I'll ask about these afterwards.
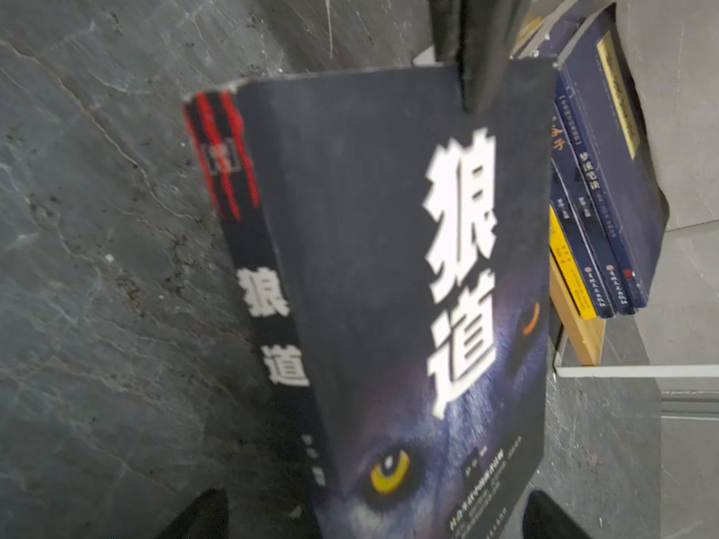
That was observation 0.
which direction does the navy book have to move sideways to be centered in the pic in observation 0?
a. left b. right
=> a
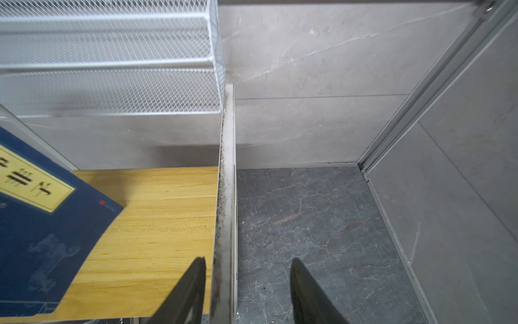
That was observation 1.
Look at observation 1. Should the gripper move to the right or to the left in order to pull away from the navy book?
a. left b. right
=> b
